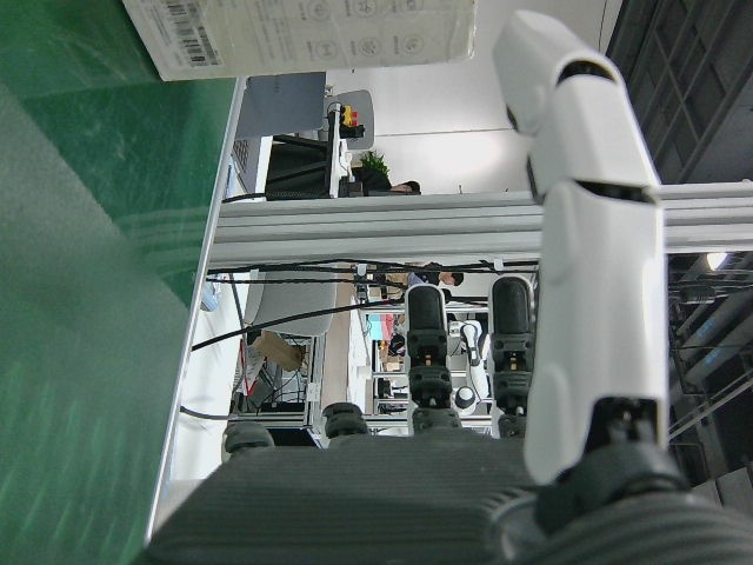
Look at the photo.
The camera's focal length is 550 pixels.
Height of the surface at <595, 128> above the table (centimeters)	15.1
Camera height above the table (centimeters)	11.6
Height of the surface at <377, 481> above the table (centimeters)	11.5
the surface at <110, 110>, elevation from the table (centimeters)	0.0
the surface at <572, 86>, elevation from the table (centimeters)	14.8
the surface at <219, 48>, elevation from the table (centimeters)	3.5
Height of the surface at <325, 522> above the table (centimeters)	10.7
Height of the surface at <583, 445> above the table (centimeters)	14.4
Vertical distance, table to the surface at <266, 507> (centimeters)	9.8
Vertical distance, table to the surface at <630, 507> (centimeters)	14.7
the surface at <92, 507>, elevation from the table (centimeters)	0.0
